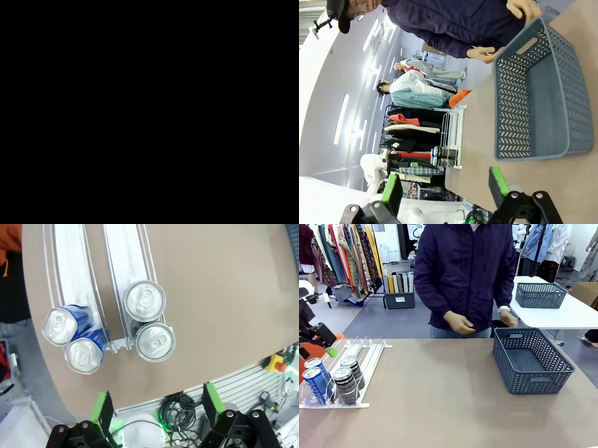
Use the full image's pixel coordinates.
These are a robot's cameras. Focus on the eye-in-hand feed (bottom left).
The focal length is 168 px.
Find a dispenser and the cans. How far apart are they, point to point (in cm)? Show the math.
Dispenser: at (124, 252), depth ≈ 31.4 cm
Cans: at (144, 301), depth ≈ 20.7 cm
Offset across the image ≈ 14.6 cm
Depth offset = 31.4 - 20.7 = 10.7 cm
Straight-line distance = sqrt(offset across the image^2 + depth offset^2) = sqrt(14.6^2 + 10.7^2) = 18.1 cm
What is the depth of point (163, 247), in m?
0.329
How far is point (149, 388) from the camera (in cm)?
40.2
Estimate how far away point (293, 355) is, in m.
0.631
